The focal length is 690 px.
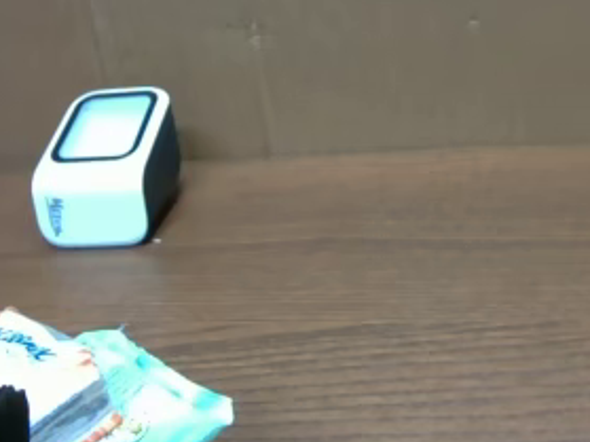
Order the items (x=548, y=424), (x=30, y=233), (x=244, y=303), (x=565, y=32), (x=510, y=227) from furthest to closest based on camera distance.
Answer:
(x=30, y=233) → (x=565, y=32) → (x=510, y=227) → (x=244, y=303) → (x=548, y=424)

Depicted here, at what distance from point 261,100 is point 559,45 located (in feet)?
0.87

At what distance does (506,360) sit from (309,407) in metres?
0.11

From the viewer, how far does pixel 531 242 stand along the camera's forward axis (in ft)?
1.50

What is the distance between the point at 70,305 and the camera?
18.72 inches

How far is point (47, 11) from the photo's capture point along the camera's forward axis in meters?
0.63

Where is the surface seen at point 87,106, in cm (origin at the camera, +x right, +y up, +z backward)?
(-16.9, 9.5, -57.6)

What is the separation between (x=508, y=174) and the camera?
551 millimetres

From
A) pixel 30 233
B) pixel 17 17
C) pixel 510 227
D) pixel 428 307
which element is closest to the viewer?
pixel 428 307

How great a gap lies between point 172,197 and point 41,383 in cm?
41.0

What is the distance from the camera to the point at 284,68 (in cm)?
60.9

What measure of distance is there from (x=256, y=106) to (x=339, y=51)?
95 mm

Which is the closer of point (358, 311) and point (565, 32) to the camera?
point (358, 311)

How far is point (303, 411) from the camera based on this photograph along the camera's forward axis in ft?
1.16

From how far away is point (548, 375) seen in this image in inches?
13.67

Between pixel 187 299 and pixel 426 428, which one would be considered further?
pixel 187 299

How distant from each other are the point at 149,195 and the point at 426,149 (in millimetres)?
251

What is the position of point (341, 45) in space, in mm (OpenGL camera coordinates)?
(41, 153, -588)

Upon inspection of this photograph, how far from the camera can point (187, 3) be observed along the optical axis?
1.962 ft

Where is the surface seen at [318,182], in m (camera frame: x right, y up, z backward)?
(0.021, 0.033, -0.586)

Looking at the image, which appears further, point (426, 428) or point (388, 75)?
point (388, 75)

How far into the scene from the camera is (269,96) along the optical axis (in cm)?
62.4

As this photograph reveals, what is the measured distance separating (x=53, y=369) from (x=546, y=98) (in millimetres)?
490
